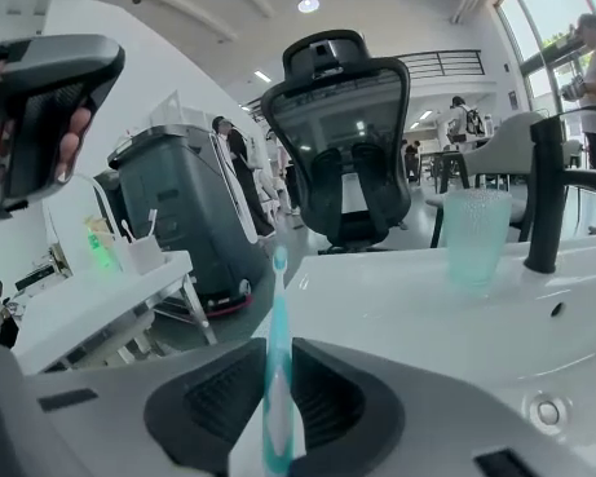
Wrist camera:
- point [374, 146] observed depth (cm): 68
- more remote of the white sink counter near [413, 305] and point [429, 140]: point [429, 140]
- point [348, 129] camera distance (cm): 65
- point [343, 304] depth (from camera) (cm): 22
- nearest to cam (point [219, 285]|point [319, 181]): point [319, 181]
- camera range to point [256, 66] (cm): 434
